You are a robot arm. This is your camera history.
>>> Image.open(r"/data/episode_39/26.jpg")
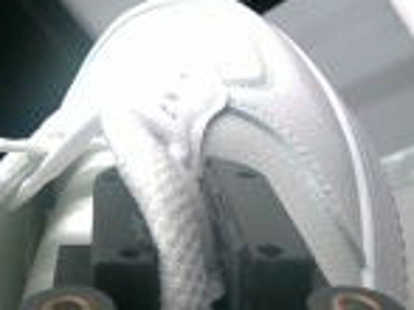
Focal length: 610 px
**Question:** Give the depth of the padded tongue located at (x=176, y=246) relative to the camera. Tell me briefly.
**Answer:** Roughly 89 mm from the viewpoint.

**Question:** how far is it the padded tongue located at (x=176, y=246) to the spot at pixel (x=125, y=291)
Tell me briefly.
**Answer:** Close to 12 mm.

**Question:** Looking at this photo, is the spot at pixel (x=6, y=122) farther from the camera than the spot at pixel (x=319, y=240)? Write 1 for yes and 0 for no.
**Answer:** 1

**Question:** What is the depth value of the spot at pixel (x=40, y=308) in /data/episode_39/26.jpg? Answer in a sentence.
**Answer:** The camera is 70 mm from the spot at pixel (x=40, y=308) in /data/episode_39/26.jpg.

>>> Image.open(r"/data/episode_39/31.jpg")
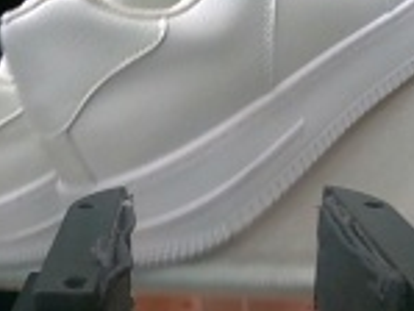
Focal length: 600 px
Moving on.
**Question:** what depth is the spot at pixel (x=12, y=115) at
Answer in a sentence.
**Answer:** The depth is 253 mm.

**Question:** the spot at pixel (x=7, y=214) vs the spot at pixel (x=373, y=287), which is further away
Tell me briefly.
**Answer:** the spot at pixel (x=7, y=214)

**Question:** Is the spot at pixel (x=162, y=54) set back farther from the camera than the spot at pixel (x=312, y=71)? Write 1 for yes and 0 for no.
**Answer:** 0

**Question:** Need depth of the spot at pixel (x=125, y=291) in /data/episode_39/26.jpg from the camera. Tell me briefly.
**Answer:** Close to 81 mm.

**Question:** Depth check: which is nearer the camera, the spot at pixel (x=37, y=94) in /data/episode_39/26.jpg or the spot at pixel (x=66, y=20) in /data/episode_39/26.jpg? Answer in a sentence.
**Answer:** The spot at pixel (x=37, y=94) in /data/episode_39/26.jpg is the nearer one.

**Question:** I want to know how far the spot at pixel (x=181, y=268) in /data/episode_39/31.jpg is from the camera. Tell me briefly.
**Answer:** About 209 mm.

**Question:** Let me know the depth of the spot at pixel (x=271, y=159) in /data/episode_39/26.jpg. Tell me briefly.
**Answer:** 153 mm, roughly.

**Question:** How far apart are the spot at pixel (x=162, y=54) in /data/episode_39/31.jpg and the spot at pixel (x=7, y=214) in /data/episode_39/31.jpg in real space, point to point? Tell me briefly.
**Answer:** Best guess: 109 mm.

